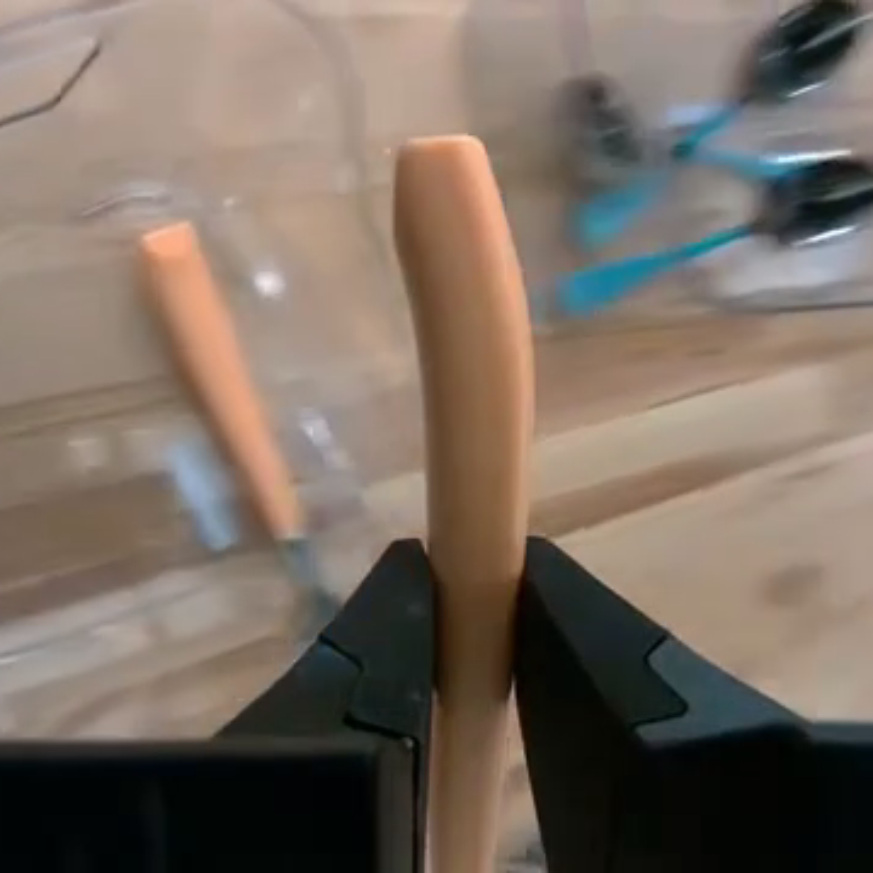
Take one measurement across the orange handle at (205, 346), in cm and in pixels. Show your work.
True size ≈ 11.6 cm
Endpoints: (156, 232), (288, 539)
Apparent size = √((288 - 156)² + (539 - 232)²) = 334 px
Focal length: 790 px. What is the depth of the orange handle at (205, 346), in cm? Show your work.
Distance from the camera = focal length · true size / apparent size = 790 · 11.6 / 334 = 27.4 cm
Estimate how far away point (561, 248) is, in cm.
34.3
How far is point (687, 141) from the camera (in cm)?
37.6
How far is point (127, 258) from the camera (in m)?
0.262
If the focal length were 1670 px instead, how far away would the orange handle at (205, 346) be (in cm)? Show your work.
Distance from the camera = focal length · true size / apparent size = 1670 · 11.6 / 334 = 58.0 cm
